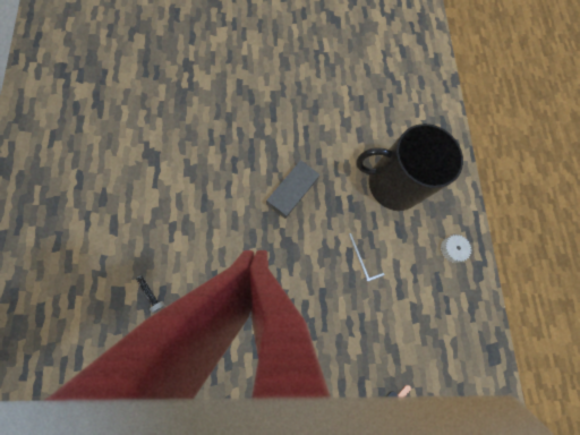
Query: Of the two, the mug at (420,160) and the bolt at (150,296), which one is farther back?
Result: The mug is more distant.
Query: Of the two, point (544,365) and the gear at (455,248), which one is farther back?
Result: Point (544,365) is more distant.
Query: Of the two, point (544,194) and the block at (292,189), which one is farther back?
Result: Point (544,194) is more distant.
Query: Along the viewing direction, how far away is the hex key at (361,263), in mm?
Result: The hex key at (361,263) sits about 485 mm away.
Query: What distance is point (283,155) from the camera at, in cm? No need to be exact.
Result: 52 cm, roughly.
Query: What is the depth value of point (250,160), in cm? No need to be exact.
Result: 51 cm or so.
